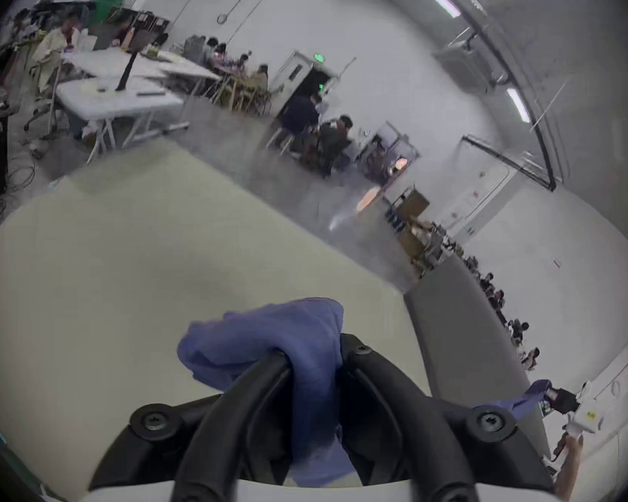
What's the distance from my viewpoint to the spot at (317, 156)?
400.6 cm

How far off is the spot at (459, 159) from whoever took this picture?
599.3 cm

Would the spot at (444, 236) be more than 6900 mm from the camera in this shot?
no

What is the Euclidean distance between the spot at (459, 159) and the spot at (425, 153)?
140.7 cm

